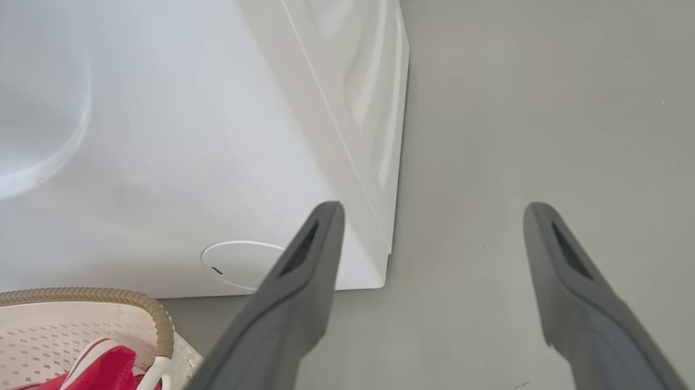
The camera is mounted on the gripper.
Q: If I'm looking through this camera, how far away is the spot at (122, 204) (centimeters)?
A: 37.0
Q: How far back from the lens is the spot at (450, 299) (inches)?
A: 17.0
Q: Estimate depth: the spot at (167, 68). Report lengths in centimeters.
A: 25.3
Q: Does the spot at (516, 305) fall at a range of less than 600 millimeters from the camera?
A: Yes.
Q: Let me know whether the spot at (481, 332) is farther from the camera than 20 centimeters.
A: Yes.
